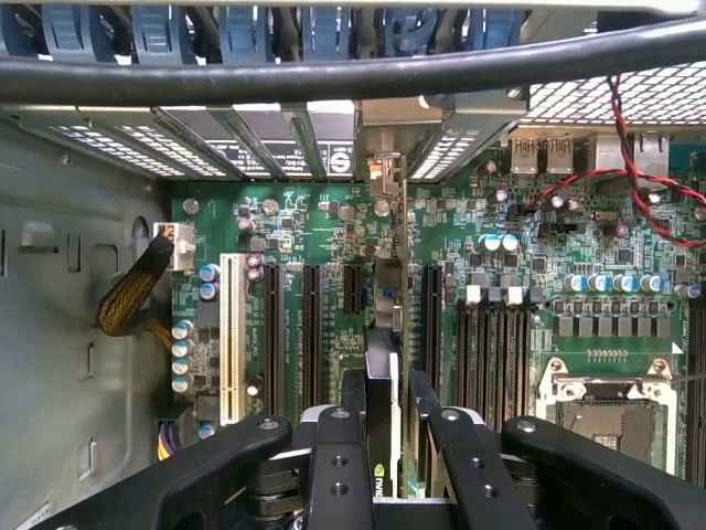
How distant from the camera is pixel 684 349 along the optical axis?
0.23m

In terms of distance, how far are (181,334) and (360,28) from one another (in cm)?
17.3

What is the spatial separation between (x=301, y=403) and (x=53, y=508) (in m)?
0.11

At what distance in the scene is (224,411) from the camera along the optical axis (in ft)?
0.71

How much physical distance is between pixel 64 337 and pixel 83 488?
0.06 metres

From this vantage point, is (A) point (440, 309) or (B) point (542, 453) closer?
(B) point (542, 453)

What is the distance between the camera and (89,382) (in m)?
0.17

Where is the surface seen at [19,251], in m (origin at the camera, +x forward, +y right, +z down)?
(0.134, -0.104, -0.006)

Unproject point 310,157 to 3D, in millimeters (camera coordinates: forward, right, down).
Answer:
(178, -17, -46)

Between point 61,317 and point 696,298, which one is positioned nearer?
point 61,317

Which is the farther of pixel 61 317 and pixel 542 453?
pixel 61 317

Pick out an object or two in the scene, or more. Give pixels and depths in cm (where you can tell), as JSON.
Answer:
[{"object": "gpu", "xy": [381, 431]}, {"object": "green motherboard", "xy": [519, 254], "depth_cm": 22.8}, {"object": "thick black cable", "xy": [331, 77]}, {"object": "CPU socket", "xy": [601, 409], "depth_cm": 22.7}]

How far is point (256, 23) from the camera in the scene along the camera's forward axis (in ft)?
0.33

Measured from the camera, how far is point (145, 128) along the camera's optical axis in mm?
133

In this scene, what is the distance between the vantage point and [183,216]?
22.8 cm

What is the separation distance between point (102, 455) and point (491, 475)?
0.551ft

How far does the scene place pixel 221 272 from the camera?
216 mm

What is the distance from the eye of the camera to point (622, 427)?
8.99 inches
